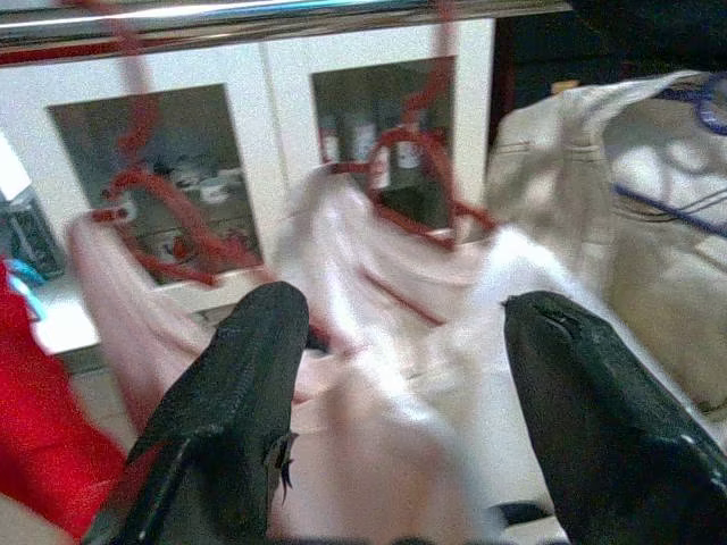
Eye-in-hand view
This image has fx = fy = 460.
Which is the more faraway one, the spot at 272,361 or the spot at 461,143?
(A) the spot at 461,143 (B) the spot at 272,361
(A)
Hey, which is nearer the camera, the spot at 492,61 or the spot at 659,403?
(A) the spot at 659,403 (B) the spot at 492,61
(A)
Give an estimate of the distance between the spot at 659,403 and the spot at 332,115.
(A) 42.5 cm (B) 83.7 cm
(B)
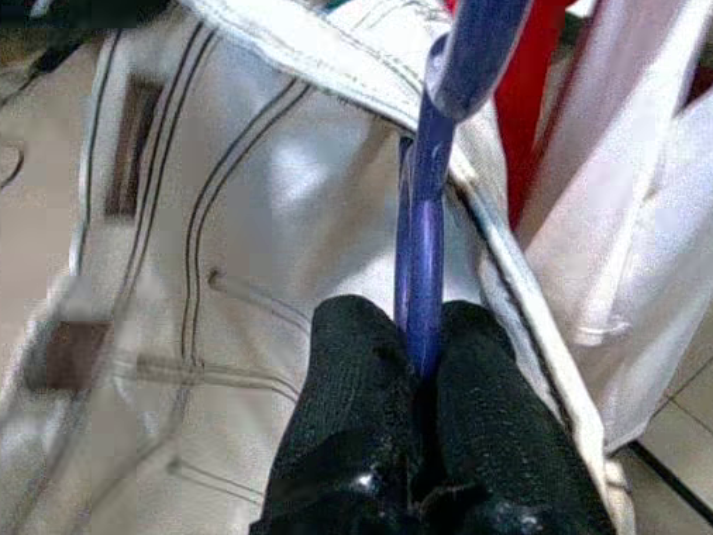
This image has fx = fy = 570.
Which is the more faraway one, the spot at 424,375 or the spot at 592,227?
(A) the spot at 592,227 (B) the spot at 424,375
(A)
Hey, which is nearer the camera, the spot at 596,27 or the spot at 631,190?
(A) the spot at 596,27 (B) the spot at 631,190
(B)
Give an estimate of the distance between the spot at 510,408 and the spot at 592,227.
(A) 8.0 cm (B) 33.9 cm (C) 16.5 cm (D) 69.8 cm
(B)
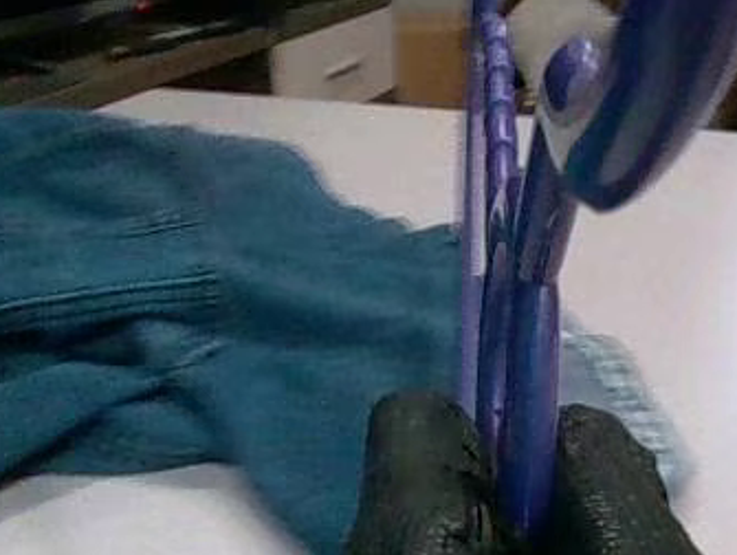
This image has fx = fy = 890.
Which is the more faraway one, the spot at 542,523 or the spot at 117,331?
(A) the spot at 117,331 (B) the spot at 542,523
(A)
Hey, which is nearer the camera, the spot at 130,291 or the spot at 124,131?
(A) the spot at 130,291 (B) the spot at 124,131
(A)
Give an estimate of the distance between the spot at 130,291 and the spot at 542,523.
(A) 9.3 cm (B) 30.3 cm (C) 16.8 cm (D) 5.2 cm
(B)
